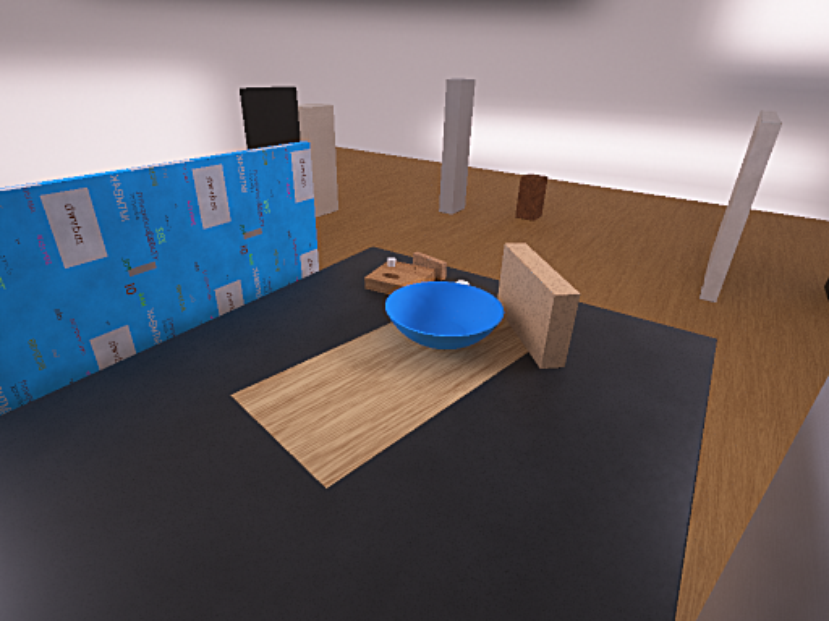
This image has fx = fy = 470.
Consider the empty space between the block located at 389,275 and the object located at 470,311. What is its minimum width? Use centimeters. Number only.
5

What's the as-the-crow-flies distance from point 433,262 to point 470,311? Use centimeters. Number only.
18

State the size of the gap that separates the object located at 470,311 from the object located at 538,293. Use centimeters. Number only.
3

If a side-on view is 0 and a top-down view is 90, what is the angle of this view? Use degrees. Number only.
28

